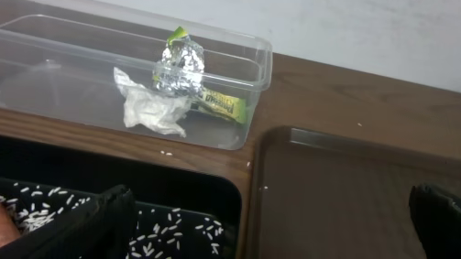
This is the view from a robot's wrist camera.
Q1. Please report the distance between the lens and the black tray at column 34, row 164.
A1. 25.0 centimetres.

Q2. Checking alignment with the black tray at column 34, row 164: does the arm go left or right?
A2. Left.

